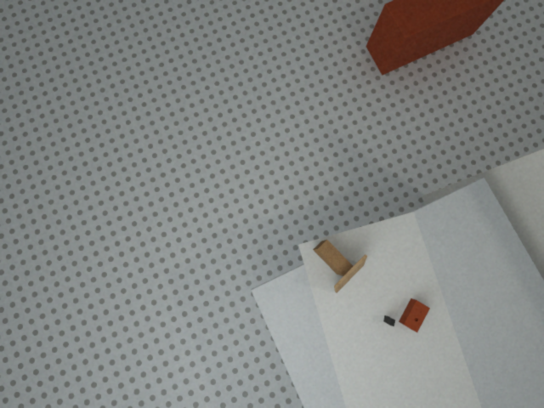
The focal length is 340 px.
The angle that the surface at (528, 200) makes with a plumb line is 0 degrees.
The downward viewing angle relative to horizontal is 81 degrees.
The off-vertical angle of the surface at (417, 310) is 89 degrees.
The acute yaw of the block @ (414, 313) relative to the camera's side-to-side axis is 59 degrees.
